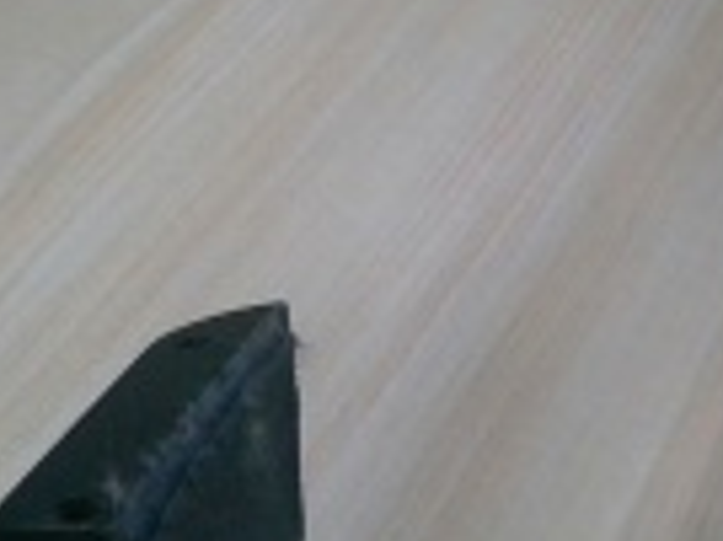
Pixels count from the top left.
Operator: Say whether point (527,366) is located less than 40 centimetres from the camera that shot this.
Robot: yes
Operator: For this image, is point (597,468) less than 37 centimetres away from the camera?
Robot: yes
Operator: Could you estimate how far point (18,457) is from the camera, in centimetres? No need to be exact. Say it as you would aloud.
Robot: seventeen centimetres
Operator: Depth of point (302,227) from the viewer, in centimetres? No need to be exact. Say it as you would aloud.
Robot: twenty centimetres
